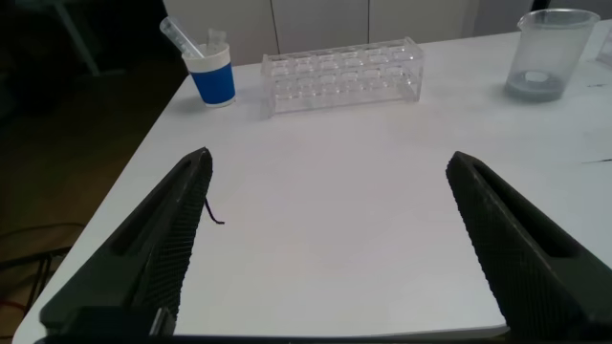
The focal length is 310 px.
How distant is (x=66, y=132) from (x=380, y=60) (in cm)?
257.1

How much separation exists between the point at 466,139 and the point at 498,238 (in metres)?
0.35

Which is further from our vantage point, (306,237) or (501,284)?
(306,237)

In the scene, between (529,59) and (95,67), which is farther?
(95,67)

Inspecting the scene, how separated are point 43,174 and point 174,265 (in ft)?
7.74

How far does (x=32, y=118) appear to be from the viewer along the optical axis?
2.49 metres

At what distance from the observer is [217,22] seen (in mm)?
1219

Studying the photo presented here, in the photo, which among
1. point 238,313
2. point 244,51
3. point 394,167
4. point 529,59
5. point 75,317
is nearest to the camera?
point 75,317

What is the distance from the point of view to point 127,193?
0.39 m

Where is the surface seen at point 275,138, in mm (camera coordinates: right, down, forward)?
(-35, -47, 445)

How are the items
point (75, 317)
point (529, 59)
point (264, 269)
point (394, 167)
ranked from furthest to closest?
point (529, 59), point (394, 167), point (264, 269), point (75, 317)

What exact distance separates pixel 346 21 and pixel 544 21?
3.293ft

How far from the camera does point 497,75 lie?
0.51 m

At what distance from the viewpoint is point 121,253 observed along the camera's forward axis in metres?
0.08

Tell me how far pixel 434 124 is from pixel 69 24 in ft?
11.74

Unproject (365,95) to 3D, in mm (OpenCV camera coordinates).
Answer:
(102, -119, 483)

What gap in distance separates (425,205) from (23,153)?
2702mm

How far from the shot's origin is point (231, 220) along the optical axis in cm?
33.5

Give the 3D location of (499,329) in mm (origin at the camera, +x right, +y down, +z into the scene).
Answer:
(147, 117, 226)

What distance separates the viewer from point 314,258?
11.29 inches

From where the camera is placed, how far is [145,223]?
0.08 metres

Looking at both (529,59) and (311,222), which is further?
(529,59)

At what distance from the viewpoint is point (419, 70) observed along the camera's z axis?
45.2 cm
